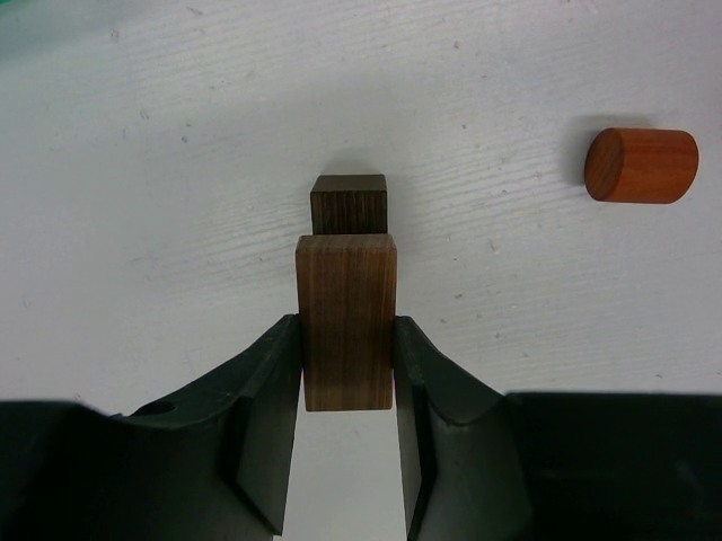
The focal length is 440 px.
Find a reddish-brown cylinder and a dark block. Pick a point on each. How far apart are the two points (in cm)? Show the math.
Reddish-brown cylinder: pixel (635, 166), depth ≈ 16.3 cm
Dark block: pixel (346, 202), depth ≈ 16.9 cm
Gap across the image ≈ 10.9 cm
Depth gap = 16.9 - 16.3 = 0.6 cm
Total distance = √(gap across the image² + depth gap²) = √(10.9² + 0.6²) = 10.9 cm
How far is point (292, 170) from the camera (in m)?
0.19
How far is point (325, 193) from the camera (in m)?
0.17
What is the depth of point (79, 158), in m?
0.19
